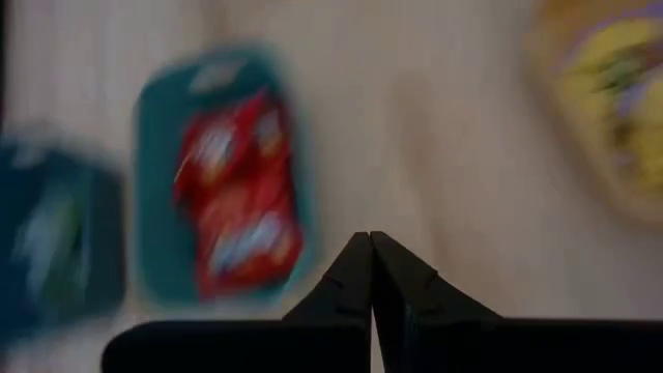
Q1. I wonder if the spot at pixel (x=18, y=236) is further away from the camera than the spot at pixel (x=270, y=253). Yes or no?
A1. yes

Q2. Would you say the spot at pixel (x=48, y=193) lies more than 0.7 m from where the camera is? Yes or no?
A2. no

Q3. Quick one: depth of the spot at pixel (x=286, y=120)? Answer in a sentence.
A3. Relative to the camera, the spot at pixel (x=286, y=120) sits at a depth of 0.214 m.

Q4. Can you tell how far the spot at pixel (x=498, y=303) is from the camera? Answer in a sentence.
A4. The photo places the spot at pixel (x=498, y=303) at a depth of 0.188 m.

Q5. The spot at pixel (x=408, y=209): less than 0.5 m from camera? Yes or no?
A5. yes

